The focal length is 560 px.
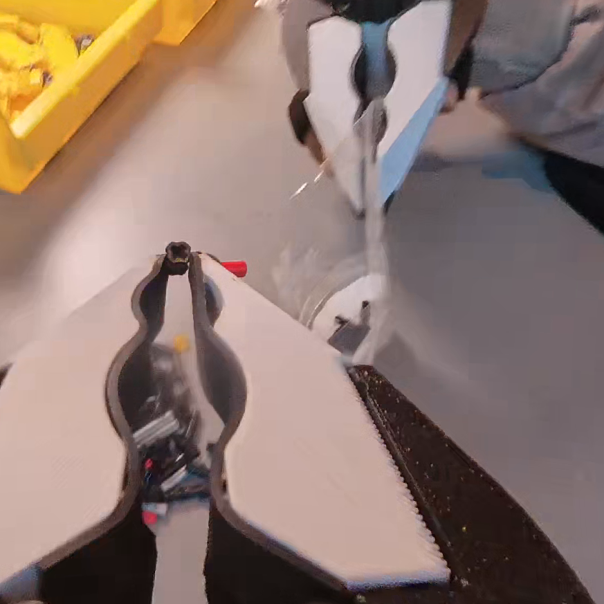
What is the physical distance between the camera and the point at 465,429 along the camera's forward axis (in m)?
0.286

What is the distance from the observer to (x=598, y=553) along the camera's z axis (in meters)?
0.259

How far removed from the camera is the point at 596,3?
0.353 meters

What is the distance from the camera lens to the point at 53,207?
1.116 ft

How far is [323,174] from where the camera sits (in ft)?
0.973

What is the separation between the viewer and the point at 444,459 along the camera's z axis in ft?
0.279

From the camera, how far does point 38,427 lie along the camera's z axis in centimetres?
7.7
